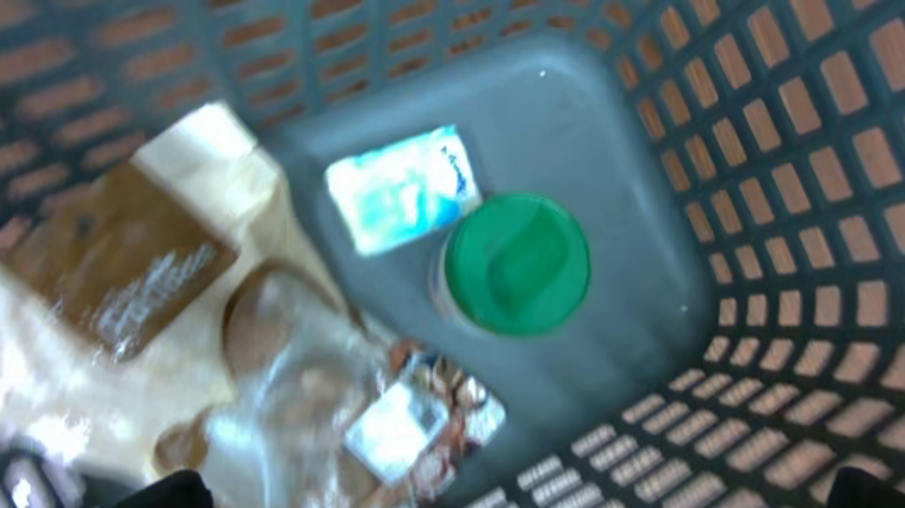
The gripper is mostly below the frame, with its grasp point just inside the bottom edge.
the basket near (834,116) left or right of hand	right
gripper lateral delta to the green-lidded container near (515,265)	7 millimeters to the right
fingertip approach distance the green-lidded container	159 millimeters
wrist cam up-down from the gripper's centerline to the basket	42 millimeters up
the basket observed depth	239 millimeters
